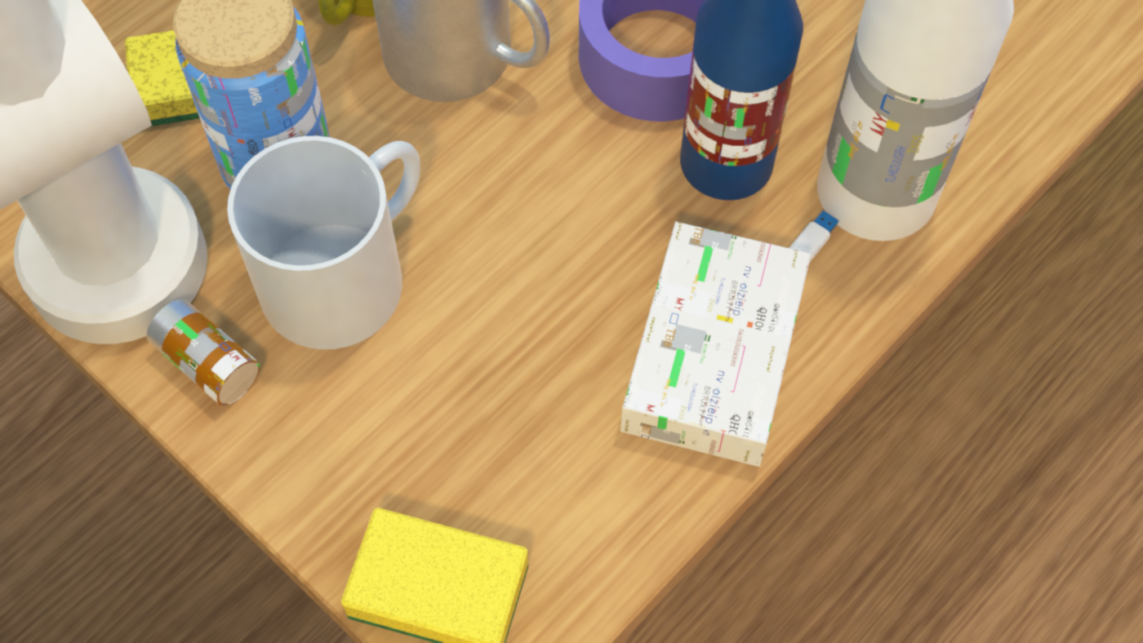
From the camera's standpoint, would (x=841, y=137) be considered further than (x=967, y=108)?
Yes

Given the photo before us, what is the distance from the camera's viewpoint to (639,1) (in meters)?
1.025

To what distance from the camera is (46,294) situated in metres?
0.896

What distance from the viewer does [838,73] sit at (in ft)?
3.323

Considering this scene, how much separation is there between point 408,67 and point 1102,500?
1.238 meters

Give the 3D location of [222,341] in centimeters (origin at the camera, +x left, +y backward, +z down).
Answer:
(20.2, -88.8, 1.2)

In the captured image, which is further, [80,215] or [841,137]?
[841,137]

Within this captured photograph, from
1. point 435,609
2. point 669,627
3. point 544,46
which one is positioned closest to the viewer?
point 435,609

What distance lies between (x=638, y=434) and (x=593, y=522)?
0.194 ft

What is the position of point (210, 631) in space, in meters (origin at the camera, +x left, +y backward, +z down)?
(0.424, -1.804, 0.364)

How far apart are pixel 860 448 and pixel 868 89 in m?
1.126

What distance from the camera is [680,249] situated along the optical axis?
911 millimetres

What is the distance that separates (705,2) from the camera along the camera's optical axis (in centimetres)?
85.2

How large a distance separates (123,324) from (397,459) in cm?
17.9

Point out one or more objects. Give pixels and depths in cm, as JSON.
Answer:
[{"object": "battery", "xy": [202, 352], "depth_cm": 88.2}, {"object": "USB stick", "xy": [816, 234], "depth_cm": 94.5}]

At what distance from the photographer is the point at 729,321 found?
889 mm

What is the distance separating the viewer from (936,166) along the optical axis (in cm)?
88.7

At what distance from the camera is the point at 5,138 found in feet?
2.453
